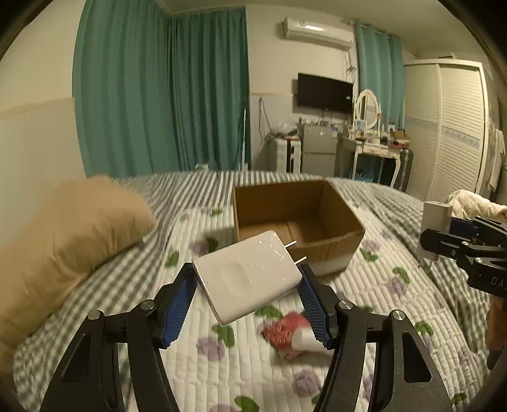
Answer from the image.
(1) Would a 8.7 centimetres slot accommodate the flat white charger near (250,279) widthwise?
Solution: yes
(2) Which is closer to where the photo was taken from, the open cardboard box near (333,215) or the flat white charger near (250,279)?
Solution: Pretty sure it's the flat white charger.
